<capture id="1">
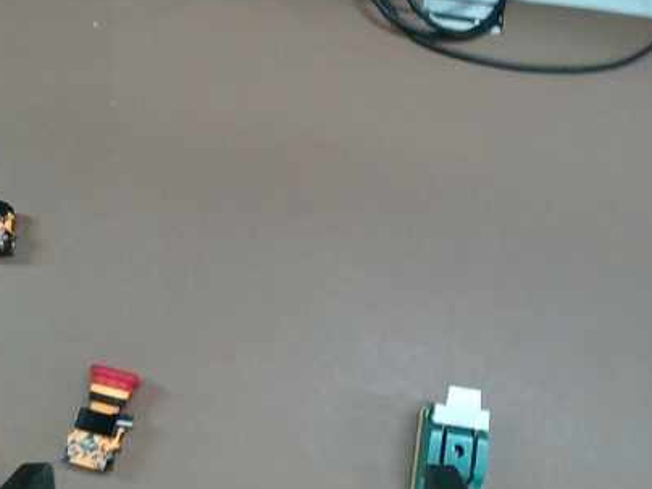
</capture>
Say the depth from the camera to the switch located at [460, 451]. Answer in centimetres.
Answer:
43.9
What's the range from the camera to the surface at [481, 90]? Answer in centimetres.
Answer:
58.9
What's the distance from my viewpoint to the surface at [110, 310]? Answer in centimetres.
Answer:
50.5
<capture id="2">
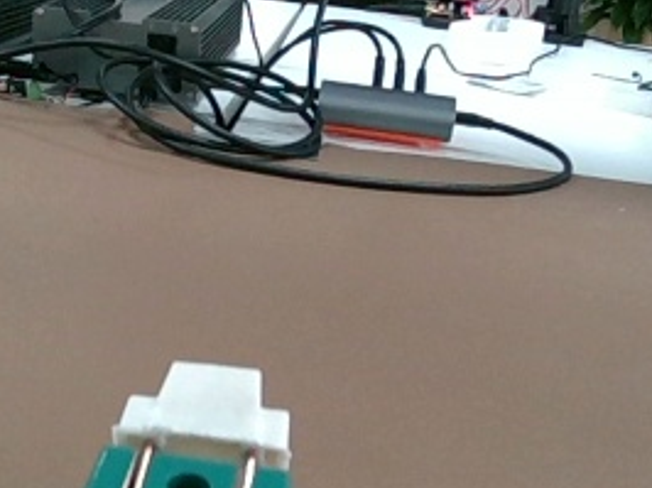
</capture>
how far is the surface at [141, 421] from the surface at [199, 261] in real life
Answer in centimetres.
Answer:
21.1
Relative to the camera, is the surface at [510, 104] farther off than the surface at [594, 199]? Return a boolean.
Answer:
true
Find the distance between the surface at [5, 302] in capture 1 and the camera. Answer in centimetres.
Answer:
50.4
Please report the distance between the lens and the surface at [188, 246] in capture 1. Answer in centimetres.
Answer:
52.7
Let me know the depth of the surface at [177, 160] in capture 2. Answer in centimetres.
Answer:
54.5
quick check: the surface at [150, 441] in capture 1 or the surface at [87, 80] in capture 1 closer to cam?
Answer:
surface at [150, 441] in capture 1
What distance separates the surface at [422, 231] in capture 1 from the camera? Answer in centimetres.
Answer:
53.9
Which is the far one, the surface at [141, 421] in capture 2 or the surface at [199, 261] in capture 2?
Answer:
surface at [199, 261] in capture 2
